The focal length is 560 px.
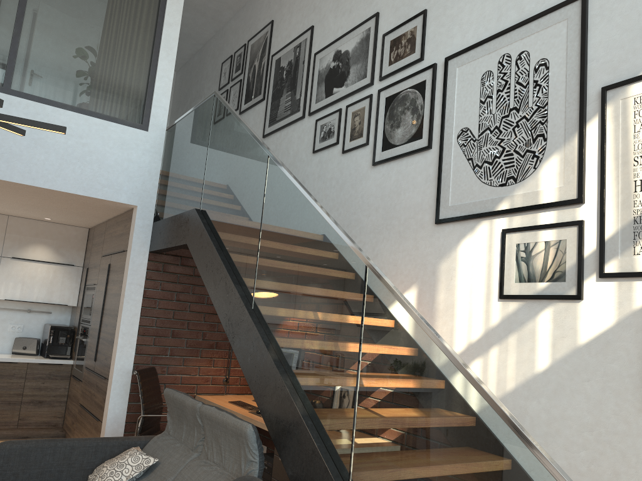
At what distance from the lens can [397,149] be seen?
4.18 metres

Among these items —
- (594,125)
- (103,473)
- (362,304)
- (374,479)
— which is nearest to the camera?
(374,479)

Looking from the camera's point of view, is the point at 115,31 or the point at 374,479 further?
the point at 115,31

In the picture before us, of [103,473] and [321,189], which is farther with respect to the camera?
[321,189]

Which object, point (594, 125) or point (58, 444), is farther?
point (58, 444)

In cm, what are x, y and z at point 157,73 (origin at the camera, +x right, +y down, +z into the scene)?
(-153, -156, 520)

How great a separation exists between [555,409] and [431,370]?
3.95 ft

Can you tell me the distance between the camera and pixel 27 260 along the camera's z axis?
6.36 metres

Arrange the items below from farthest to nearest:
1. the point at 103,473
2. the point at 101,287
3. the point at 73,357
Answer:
the point at 73,357, the point at 101,287, the point at 103,473

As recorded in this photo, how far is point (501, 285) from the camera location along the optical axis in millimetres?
3187

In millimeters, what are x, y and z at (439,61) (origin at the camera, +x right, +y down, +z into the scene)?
(845, -1284, 3975)

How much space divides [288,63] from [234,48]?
179cm

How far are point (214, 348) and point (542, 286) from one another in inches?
130

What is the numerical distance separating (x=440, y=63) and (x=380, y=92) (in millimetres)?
642

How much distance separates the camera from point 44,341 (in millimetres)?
6409

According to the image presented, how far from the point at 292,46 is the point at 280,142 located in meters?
1.05

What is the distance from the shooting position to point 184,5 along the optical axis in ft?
24.7

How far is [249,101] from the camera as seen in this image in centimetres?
670

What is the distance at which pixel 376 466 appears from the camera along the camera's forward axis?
2150 millimetres

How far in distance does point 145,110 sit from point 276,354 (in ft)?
10.4

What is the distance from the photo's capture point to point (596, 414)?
8.66ft

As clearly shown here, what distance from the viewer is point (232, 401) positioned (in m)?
4.86

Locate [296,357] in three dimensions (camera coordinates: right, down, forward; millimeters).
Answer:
(-123, 583, 2758)
